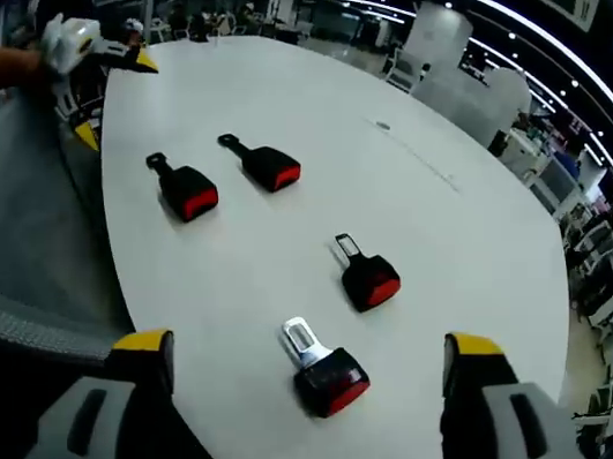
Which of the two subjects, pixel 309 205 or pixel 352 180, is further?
pixel 352 180

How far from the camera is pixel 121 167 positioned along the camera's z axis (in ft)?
0.903

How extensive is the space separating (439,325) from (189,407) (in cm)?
26.7

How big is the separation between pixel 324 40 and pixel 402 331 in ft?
18.803

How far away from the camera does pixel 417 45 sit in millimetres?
3331

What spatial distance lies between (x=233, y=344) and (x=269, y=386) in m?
0.047

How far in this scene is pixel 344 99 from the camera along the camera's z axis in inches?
24.86

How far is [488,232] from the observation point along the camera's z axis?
1.297ft

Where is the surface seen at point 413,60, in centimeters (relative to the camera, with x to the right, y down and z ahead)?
(132.3, -203.6, 223.3)

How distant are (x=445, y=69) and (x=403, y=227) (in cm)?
114.3

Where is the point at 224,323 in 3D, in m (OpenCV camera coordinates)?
(-0.070, 0.082, 0.193)

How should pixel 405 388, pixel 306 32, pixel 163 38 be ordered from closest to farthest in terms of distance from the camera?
1. pixel 405 388
2. pixel 163 38
3. pixel 306 32

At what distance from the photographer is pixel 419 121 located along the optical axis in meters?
0.702

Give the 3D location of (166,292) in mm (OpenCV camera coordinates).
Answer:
(-128, 58, 194)

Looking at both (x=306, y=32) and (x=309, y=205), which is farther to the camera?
(x=306, y=32)

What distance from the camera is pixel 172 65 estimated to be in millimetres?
636

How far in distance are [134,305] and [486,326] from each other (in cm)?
42.0

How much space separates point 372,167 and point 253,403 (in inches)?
15.15

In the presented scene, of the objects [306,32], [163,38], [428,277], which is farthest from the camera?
[306,32]

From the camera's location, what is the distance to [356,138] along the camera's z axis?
468 millimetres

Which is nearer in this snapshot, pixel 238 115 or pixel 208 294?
pixel 208 294

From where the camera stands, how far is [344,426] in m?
0.155

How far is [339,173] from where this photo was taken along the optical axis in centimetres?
37.1
